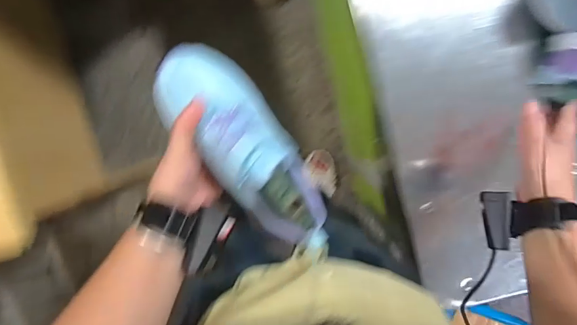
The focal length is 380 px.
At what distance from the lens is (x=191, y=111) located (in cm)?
37.8

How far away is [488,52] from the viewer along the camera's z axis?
24.29 inches

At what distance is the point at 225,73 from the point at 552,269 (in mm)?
417

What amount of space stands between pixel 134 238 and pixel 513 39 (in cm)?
60.4

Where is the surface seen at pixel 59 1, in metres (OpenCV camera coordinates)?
(-0.665, -0.468, 1.110)

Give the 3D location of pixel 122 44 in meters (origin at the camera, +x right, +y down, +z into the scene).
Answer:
(-0.554, -0.394, 1.278)

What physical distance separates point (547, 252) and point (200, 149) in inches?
15.59

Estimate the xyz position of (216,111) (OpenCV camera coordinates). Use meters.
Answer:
(-0.074, -0.053, 0.391)

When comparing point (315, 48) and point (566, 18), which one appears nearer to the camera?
point (566, 18)

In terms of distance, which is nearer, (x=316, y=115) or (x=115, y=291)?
(x=115, y=291)

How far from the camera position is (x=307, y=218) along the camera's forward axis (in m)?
0.397

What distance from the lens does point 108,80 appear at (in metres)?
1.291

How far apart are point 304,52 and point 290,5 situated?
0.508ft

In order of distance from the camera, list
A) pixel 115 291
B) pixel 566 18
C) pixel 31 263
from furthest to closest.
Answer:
pixel 31 263 → pixel 566 18 → pixel 115 291

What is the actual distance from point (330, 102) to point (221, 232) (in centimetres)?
99.4

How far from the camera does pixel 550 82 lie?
0.573m

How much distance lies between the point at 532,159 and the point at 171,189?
415mm

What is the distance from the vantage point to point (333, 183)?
130.8cm

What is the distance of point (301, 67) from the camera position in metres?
1.308

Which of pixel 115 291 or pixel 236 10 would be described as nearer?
pixel 115 291

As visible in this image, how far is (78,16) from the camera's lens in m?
1.166

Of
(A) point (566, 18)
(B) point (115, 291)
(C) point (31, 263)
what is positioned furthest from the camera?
(C) point (31, 263)

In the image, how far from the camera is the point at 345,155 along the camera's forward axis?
1333 mm
